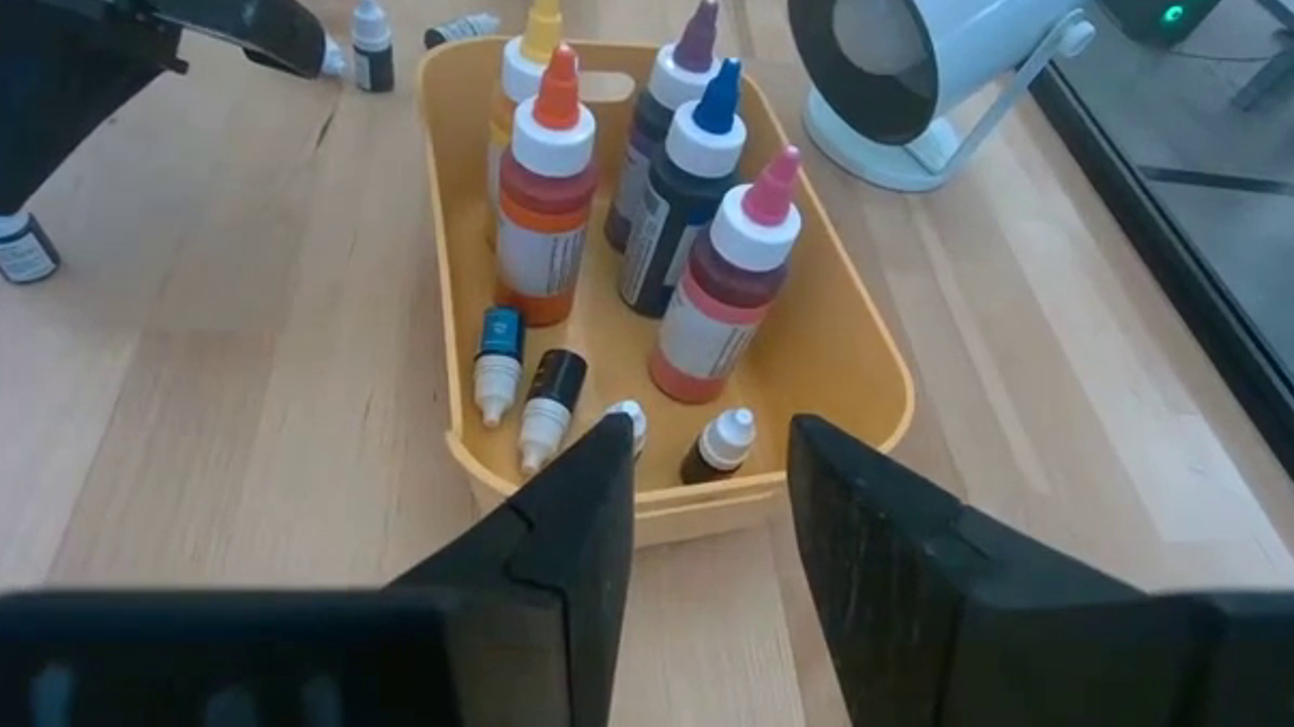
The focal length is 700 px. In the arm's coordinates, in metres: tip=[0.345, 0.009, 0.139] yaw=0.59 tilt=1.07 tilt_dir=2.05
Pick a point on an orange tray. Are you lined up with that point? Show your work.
Orange tray: at (818, 369)
Going straight down, the gripper lands at: (590, 696)
Error right in the picture ≈ 0.074 m
Error up in the picture ≈ 0.108 m
Picture right, in the arm's axes = (cos(yaw), sin(yaw)) = (cos(0.59), sin(0.59)) = (0.831, 0.556)
Picture up, in the arm's axes = (-sin(yaw), cos(yaw)) = (-0.556, 0.831)
Move = error right * picture right + error up * picture up = 0.074 * (0.831, 0.556) + 0.108 * (-0.556, 0.831) = (0.001, 0.131) m
Goal = tip + move = (0.345, 0.009) + (0.001, 0.131) = (0.346, 0.140) m
Distance to move = sqrt(0.001^2 + 0.131^2) = 0.131 m
Lined up (within 0.02 m)? 0.131 >= 0.02, so no
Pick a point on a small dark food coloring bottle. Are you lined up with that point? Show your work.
Small dark food coloring bottle: at (719, 451)
Going straight down, the gripper lands at: (590, 696)
Error right in the picture ≈ 0.038 m
Error up in the picture ≈ 0.078 m
Picture right, in the arm's axes = (cos(yaw), sin(yaw)) = (cos(0.59), sin(0.59)) = (0.831, 0.556)
Picture up, in the arm's axes = (-sin(yaw), cos(yaw)) = (-0.556, 0.831)
Move = error right * picture right + error up * picture up = 0.038 * (0.831, 0.556) + 0.078 * (-0.556, 0.831) = (-0.012, 0.086) m
Goal = tip + move = (0.345, 0.009) + (-0.012, 0.086) = (0.333, 0.095) m
Distance to move = sqrt((-0.012)^2 + 0.086^2) = 0.087 m
Lined up (within 0.02 m)? 0.087 >= 0.02, so no
